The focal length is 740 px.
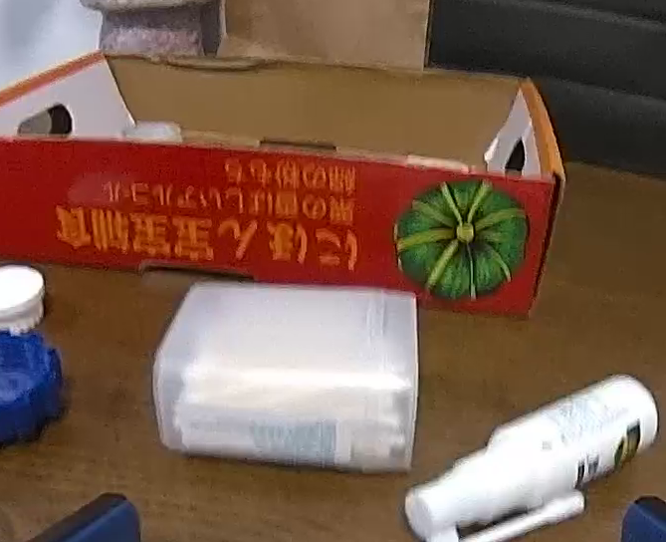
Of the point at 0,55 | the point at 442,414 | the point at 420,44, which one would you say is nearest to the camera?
the point at 442,414

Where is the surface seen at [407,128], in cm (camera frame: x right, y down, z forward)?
(5.3, -10.3, 52.5)

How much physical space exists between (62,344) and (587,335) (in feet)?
0.762

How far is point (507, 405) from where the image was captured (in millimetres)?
274

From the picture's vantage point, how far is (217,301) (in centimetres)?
25.4

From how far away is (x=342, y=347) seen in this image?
0.231 meters

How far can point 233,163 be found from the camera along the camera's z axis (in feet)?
1.052

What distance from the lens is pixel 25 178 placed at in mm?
343

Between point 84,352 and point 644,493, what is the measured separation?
0.223 m

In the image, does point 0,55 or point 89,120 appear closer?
point 89,120

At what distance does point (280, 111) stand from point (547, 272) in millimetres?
249

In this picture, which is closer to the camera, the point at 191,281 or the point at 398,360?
the point at 398,360

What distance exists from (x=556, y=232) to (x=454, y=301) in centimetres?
12.9

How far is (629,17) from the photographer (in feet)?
1.686

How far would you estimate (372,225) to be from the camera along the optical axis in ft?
1.061

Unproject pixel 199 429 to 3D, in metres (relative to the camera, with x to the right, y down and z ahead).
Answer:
(-0.042, 0.050, 0.228)

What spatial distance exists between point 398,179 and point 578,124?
1.007 ft

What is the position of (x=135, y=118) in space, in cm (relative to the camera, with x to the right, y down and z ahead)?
(-15.5, -12.0, 55.9)

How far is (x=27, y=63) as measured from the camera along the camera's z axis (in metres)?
0.814

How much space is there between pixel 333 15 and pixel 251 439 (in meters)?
0.479

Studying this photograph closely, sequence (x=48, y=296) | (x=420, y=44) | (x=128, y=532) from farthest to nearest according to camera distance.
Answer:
1. (x=420, y=44)
2. (x=48, y=296)
3. (x=128, y=532)

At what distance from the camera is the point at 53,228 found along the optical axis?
355 mm
